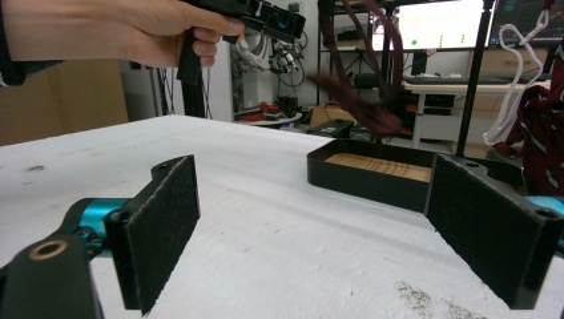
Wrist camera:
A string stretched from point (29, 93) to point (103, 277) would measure 1.81 meters.
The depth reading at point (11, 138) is 1.48 meters.
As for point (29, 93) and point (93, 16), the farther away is point (29, 93).
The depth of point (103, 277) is 0.19 meters.
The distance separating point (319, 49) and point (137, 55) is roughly 3.04 meters.
